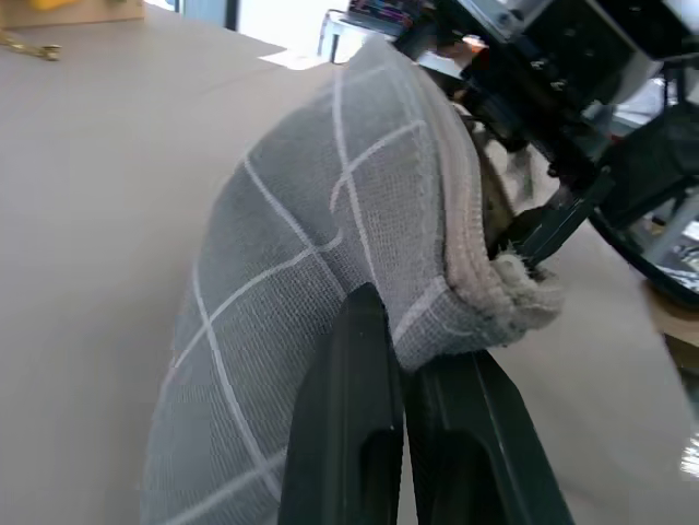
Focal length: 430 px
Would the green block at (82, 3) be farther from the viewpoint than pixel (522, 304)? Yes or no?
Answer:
This image doesn't seem to have a green block in it.
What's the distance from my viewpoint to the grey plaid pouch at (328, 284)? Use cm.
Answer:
That's 9.6cm.
